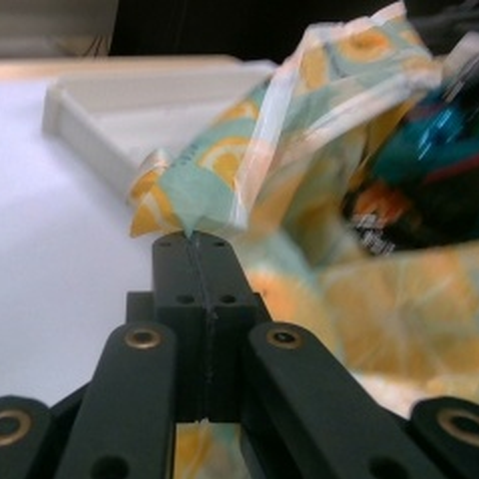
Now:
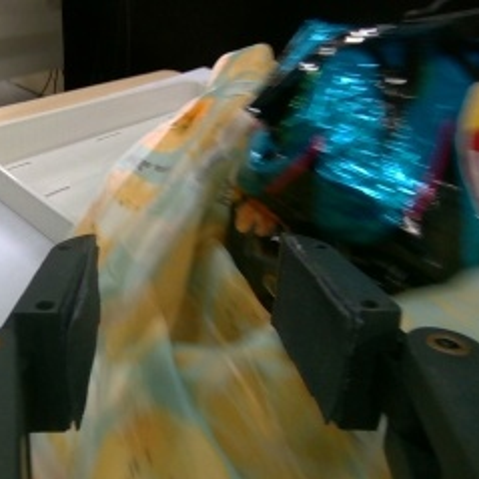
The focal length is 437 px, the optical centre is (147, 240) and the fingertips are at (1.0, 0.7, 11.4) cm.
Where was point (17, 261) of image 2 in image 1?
[87, 209]
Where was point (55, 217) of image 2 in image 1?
[131, 173]
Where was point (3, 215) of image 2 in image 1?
[75, 163]
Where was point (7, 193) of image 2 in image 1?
[84, 143]
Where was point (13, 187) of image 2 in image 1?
[94, 138]
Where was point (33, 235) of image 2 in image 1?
[103, 186]
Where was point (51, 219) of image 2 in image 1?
[126, 174]
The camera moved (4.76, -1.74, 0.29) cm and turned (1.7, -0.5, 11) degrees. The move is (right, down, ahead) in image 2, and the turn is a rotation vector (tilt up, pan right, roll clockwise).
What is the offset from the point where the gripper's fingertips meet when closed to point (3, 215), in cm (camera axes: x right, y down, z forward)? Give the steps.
Match in image 1: (75, 163)
Lens distortion: small
Without the rotation = (75, 163) rotated by (-1.7, 0.5, -11) degrees = (67, 191)
Shift in x = 67 - 3 = 64 px
Pixels from centre = 67 - 147 = -80 px
Depth = (focal length * move right - pixels from centre * move ahead) / shift = (437 * 4.76 - (-80) * 0.29) / 64 = (2080.12 - (-23.2)) / 64 = 2103.32 / 64 = 32.9 cm
Right of the camera = (x - centre x) * depth / focal length = (3 - 147) * 32.9 / 437 = -10.8 cm
Down from the camera = (y - centre y) * depth / focal length = (215 - 240) * 32.9 / 437 = -1.9 cm
Offset = (right, down, depth) - fingertips = (-10.8, -1.9, 32.9) - (1.0, 0.7, 11.4) = (-11.8, -2.6, 21.5) cm
Would closing now pinch that exact spot? no
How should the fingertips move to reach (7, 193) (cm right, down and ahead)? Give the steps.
Match in image 1: (84, 143)
Lens distortion: small
Without the rotation = (84, 143) rotated by (-1.7, 0.5, -11) degrees = (72, 170)
Shift in x = 72 - 7 = 65 px
Pixels from centre = 72 - 147 = -75 px
Depth = (focal length * move right - pixels from centre * move ahead) / shift = (437 * 4.76 - (-75) * 0.29) / 65 = (2080.12 - (-21.75)) / 65 = 2101.87 / 65 = 32.3 cm
Right of the camera = (x - centre x) * depth / focal length = (7 - 147) * 32.3 / 437 = -10.3 cm
Down from the camera = (y - centre y) * depth / focal length = (193 - 240) * 32.3 / 437 = -3.5 cm
Offset = (right, down, depth) - fingertips = (-10.3, -3.5, 32.3) - (1.0, 0.7, 11.4) = (-11.3, -4.2, 20.9) cm
Would closing now pinch that exact spot? no
